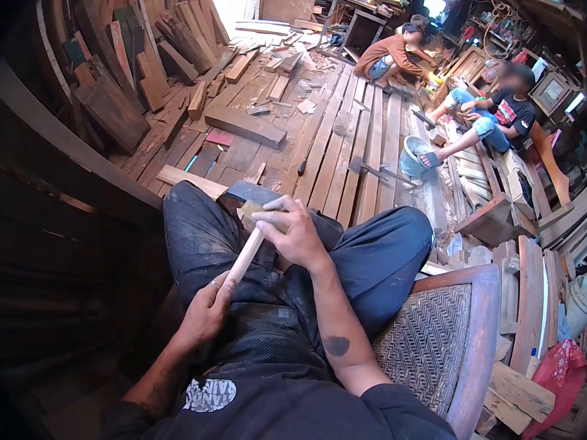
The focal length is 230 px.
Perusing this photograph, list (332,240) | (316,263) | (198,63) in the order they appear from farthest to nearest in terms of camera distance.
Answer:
(198,63) > (332,240) > (316,263)

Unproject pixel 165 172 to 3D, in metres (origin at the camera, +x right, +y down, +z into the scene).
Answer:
(-0.781, -0.283, 1.186)

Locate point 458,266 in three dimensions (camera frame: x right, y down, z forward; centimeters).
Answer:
(81.5, 23.7, 88.3)

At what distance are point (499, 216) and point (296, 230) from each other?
1.531m

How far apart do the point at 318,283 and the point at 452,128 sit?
2.443 m

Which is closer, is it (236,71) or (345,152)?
(345,152)

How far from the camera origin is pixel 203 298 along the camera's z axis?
332mm

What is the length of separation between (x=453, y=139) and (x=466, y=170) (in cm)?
51.4

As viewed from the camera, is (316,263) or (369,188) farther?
(369,188)

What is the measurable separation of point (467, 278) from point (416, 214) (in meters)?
0.181

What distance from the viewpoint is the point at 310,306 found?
0.417 metres

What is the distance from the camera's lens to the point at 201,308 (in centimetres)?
31.9

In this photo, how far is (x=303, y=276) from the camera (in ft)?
1.498

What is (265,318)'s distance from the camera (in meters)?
0.392

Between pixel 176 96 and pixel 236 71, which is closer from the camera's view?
pixel 176 96

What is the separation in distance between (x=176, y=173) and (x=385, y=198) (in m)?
1.254

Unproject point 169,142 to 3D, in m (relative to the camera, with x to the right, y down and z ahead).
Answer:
(-0.844, -0.514, 1.286)

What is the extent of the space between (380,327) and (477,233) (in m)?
1.484

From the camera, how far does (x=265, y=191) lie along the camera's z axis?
0.517 metres

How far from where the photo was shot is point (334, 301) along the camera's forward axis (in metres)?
0.366

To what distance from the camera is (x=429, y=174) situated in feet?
4.662

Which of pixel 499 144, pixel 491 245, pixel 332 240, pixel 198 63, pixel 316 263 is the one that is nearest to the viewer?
pixel 316 263

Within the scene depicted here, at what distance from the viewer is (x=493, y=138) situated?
1172 millimetres
